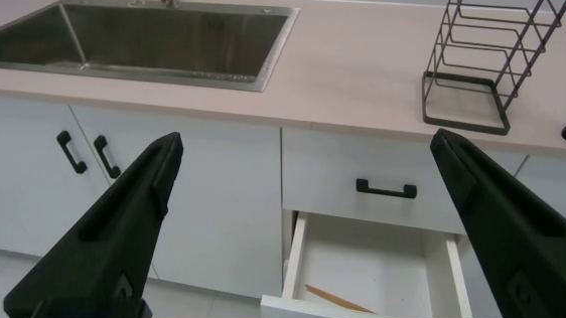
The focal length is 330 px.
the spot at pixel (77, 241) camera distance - 78mm
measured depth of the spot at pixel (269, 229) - 702mm
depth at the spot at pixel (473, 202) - 104mm
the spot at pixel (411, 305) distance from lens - 684mm
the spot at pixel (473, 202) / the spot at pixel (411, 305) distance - 682mm
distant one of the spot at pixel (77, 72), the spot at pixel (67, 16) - the spot at pixel (67, 16)
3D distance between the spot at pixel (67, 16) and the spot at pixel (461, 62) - 1015mm
